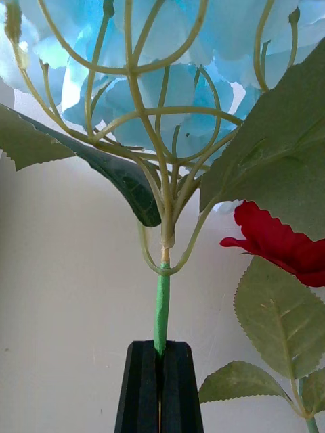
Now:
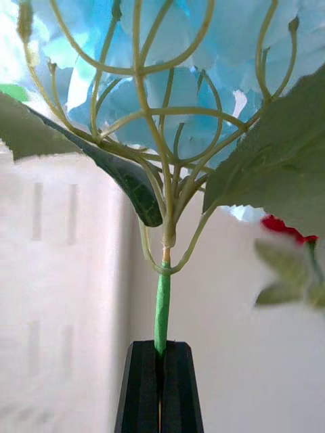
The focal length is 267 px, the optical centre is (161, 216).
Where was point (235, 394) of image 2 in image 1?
out of view
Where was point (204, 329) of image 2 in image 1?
[87, 419]
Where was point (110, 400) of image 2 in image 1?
out of view
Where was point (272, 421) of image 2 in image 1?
out of view
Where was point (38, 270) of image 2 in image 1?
out of view
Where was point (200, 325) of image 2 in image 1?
[82, 411]
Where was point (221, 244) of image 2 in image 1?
[137, 277]
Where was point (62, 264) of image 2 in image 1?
out of view
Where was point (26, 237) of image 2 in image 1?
out of view
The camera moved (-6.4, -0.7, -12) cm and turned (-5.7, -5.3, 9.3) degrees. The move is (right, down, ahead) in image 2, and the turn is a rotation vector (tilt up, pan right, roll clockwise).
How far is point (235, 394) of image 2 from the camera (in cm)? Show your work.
In image 1: out of view, so can't triangulate
Estimated depth ≈ 32.1 cm
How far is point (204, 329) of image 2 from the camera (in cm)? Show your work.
In image 1: (87, 419)
Lens distortion: too large to triangulate
Estimated depth ≈ 32.2 cm
